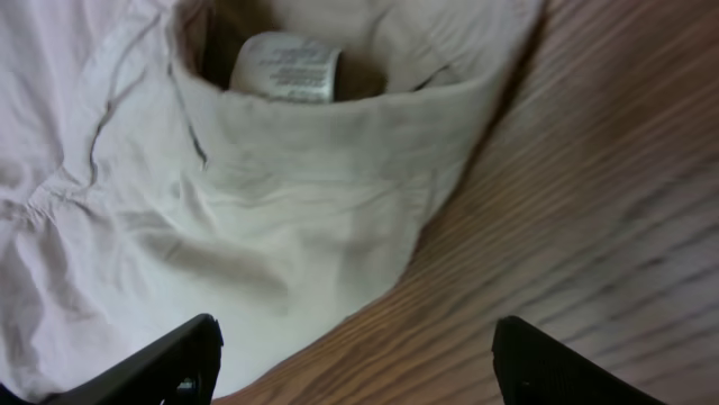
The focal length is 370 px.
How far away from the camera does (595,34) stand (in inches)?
4.62

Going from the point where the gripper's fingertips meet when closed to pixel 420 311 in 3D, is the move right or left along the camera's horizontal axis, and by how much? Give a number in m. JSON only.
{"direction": "right", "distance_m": 0.032}

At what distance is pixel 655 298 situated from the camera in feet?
0.44

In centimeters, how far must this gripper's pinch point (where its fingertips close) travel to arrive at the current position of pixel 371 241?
6.6

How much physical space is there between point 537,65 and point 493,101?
18 mm

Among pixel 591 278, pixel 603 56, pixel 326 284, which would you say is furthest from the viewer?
pixel 326 284

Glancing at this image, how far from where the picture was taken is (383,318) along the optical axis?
190mm

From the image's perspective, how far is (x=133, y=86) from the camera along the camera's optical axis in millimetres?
187

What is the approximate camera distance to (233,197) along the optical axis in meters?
0.17

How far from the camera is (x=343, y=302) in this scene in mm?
167

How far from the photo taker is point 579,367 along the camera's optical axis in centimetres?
6.4

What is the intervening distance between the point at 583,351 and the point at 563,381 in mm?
109

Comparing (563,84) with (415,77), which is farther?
(415,77)

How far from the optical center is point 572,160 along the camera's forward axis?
0.13m

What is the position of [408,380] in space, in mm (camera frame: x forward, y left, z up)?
(196, -28, -97)

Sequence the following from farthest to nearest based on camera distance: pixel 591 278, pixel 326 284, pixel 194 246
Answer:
pixel 194 246, pixel 326 284, pixel 591 278

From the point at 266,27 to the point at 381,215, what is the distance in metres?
0.10

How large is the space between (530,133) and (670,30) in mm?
47

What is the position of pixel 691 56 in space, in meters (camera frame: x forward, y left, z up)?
(0.109, -0.101, 0.044)

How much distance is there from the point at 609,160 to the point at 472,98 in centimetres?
5.2

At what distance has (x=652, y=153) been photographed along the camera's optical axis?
12.1cm

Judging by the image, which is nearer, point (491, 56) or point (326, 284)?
point (491, 56)

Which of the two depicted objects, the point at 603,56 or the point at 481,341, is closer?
the point at 603,56

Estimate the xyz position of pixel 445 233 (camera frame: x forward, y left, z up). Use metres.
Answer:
(0.161, -0.039, -0.014)

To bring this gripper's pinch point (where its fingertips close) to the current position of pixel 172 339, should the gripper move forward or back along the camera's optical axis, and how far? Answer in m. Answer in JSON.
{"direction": "back", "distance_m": 0.019}

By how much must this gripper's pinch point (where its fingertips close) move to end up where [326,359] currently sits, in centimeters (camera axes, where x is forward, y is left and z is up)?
(12.3, 1.8, -6.0)
